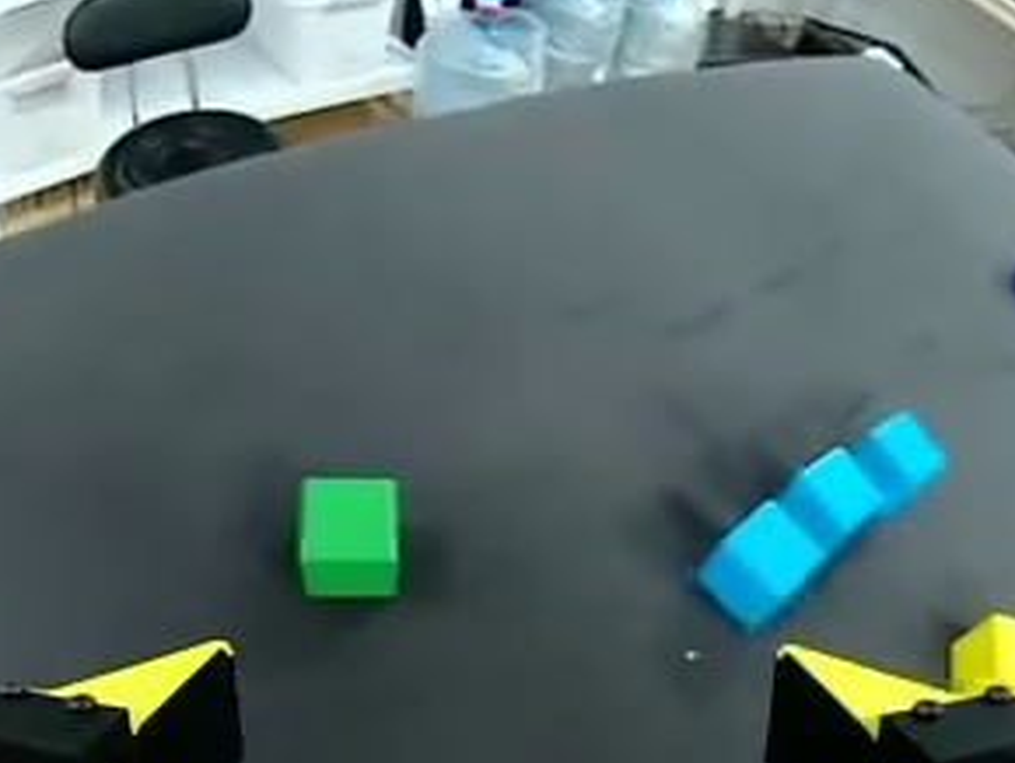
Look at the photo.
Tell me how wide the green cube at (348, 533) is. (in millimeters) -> 33
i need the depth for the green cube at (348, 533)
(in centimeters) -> 22.5
